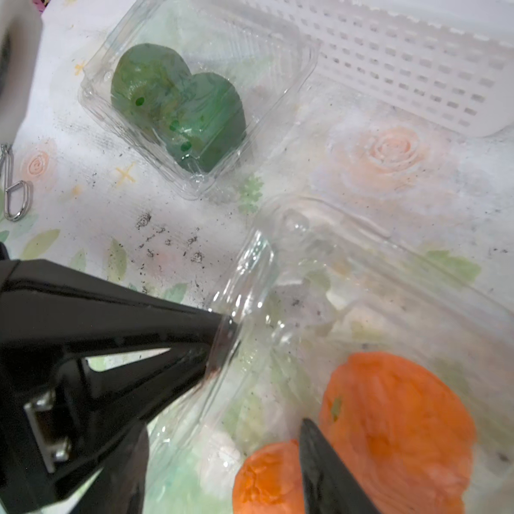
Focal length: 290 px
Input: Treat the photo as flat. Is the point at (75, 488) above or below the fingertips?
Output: The point at (75, 488) appears below the fingertips in the photo.
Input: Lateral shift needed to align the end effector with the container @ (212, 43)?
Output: Roughly 1.2 cm to the left.
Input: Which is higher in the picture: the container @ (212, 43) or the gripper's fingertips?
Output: The container @ (212, 43) is higher in the picture.
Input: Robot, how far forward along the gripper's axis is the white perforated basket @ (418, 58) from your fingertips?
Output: 13.5 cm more.
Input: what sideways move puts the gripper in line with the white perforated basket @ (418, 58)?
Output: Should be 11.1 cm to the right.
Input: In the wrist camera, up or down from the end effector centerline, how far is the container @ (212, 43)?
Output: You need 14.8 cm up.
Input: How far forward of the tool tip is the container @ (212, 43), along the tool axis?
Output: Roughly 29.9 cm ahead of the tips.
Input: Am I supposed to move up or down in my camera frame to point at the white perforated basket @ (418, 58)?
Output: The answer is up.
